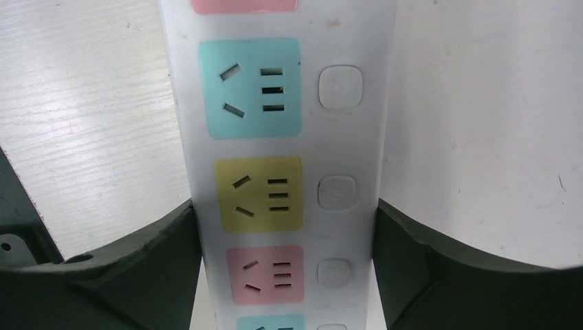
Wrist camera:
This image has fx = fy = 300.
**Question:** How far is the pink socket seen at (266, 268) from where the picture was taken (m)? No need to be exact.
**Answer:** 0.13 metres

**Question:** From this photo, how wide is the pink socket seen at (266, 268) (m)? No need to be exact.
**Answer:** 0.03 metres

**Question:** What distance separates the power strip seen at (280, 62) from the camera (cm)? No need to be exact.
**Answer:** 10 centimetres

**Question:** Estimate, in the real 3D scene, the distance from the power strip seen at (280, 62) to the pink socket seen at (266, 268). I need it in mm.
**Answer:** 84 millimetres

